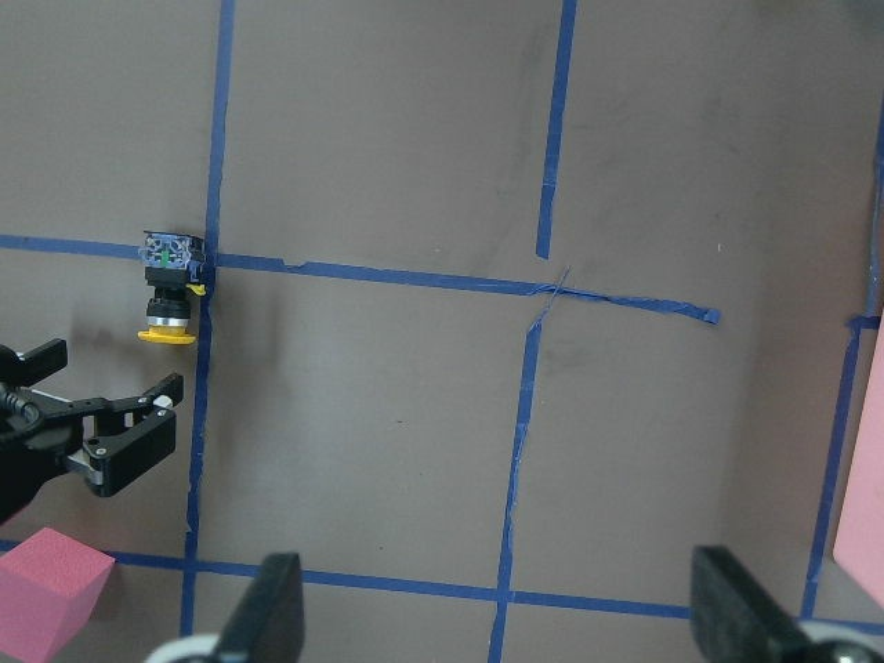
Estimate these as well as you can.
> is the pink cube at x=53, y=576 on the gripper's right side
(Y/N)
N.
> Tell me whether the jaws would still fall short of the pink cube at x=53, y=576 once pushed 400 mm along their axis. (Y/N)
N.
